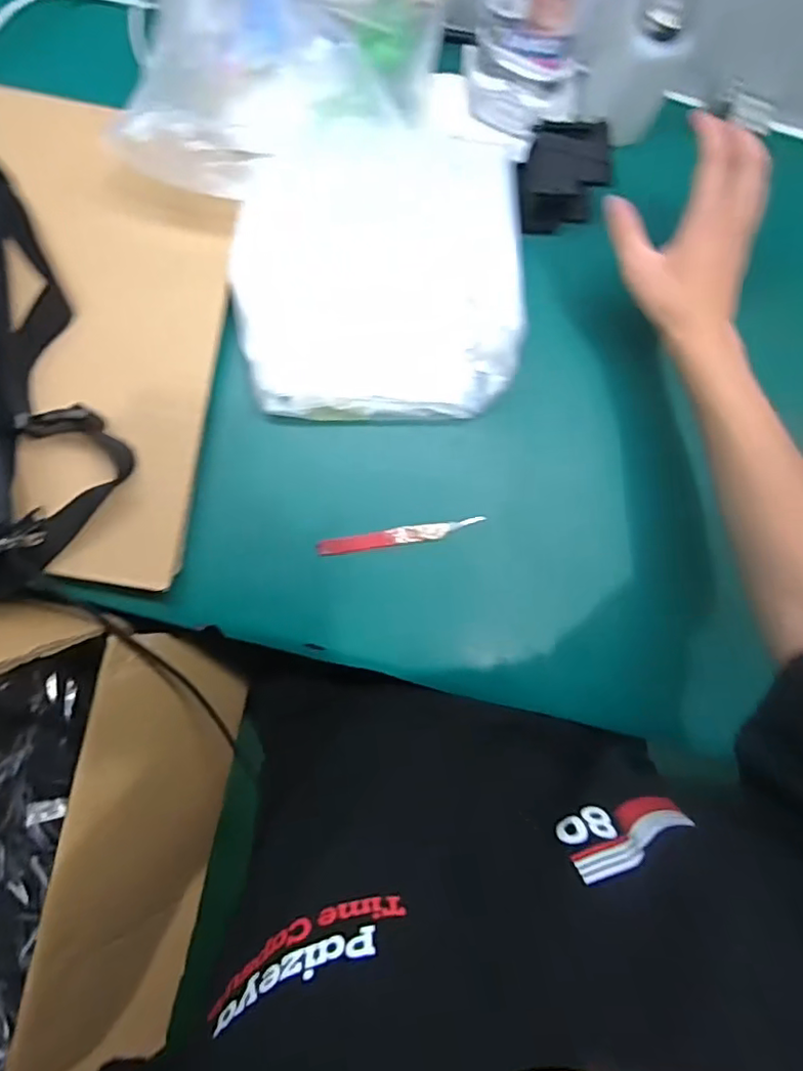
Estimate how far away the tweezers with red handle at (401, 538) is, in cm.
51.9
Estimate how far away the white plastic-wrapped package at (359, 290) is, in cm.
51.2
